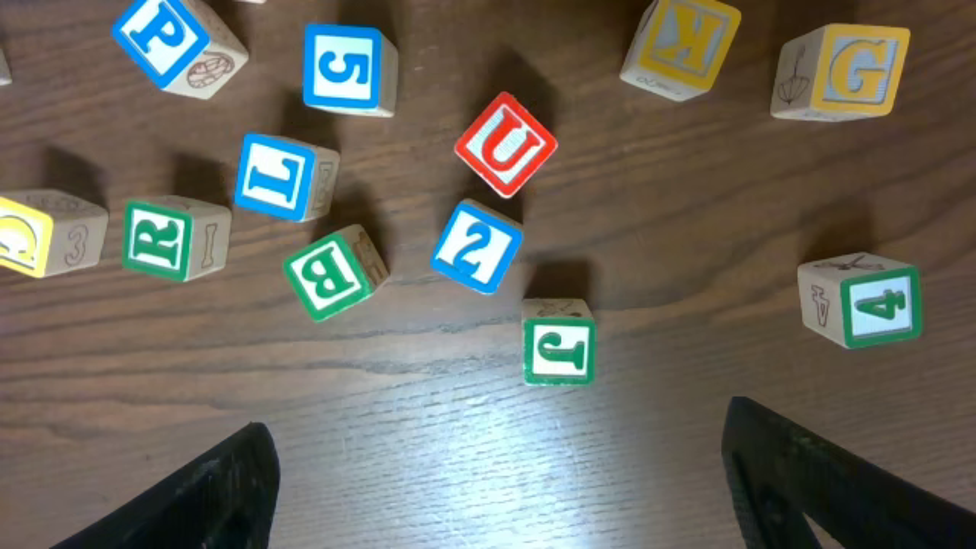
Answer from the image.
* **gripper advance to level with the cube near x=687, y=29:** 13 centimeters.
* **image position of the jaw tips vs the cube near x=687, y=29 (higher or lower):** Lower.
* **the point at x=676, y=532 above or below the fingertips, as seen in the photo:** Below.
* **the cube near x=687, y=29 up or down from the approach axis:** Up.
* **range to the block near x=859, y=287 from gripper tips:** 18 centimeters.
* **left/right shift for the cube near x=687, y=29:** 7 centimeters to the right.
